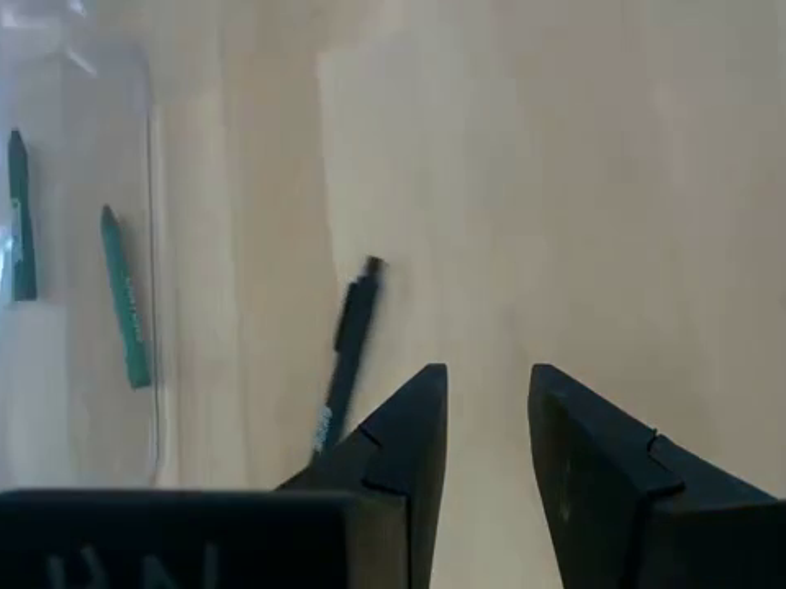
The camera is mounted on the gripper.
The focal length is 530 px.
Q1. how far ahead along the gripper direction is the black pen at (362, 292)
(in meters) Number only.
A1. 0.116

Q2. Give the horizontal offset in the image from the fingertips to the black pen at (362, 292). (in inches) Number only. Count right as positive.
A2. -1.7

